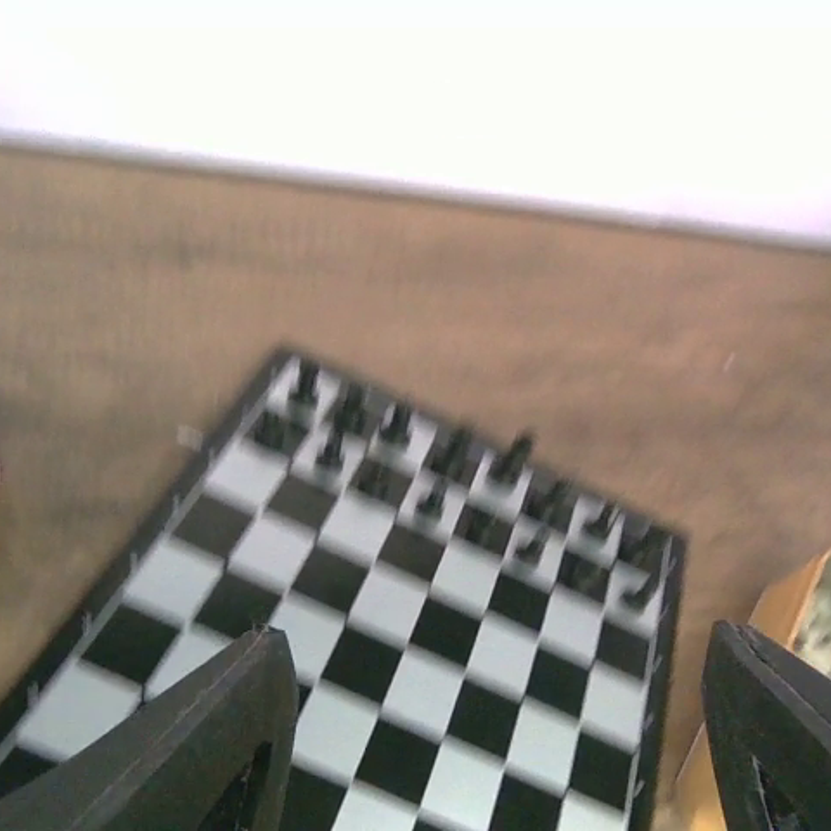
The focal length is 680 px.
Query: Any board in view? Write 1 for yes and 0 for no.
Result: 1
